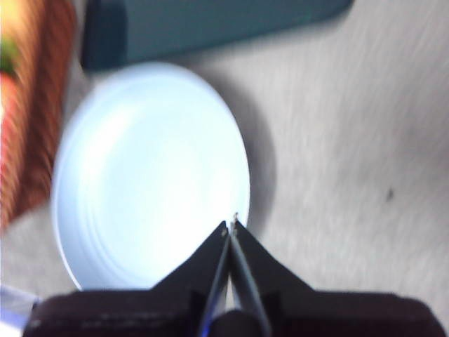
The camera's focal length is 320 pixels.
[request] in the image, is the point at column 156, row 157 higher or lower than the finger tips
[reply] higher
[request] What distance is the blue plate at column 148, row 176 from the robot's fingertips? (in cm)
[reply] 16.9
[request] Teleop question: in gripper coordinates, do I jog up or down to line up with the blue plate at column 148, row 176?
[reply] down
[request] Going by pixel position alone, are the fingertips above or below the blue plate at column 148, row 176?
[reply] below
